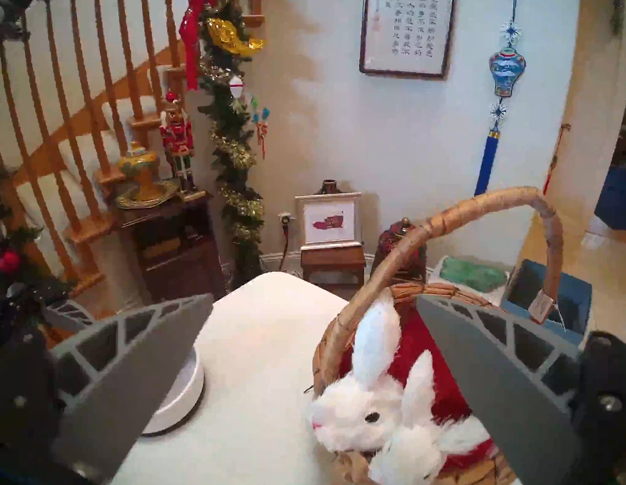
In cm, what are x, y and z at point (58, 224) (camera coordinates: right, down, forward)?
(-101.6, -5.9, 107.6)

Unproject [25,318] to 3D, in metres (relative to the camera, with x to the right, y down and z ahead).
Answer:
(-0.283, 0.079, 0.252)

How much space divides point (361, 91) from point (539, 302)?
121.7cm

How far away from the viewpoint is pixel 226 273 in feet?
5.053

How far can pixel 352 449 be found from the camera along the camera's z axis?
0.660 feet

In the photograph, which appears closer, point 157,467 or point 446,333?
point 446,333

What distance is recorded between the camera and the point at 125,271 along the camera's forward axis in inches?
52.27

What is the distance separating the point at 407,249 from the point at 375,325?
5.5 cm

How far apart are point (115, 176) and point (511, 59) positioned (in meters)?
1.583

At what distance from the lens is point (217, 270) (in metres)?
1.274

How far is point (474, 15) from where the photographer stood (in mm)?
946

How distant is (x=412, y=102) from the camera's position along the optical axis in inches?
47.91

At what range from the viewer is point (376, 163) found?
140.9 centimetres

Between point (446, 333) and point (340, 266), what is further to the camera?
point (340, 266)

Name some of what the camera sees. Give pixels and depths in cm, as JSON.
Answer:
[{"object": "handle", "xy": [459, 209], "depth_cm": 19.4}]

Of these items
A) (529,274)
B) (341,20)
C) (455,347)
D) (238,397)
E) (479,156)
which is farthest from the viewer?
(529,274)

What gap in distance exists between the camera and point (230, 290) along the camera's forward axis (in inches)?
62.16

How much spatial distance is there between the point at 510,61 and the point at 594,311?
1.495 meters
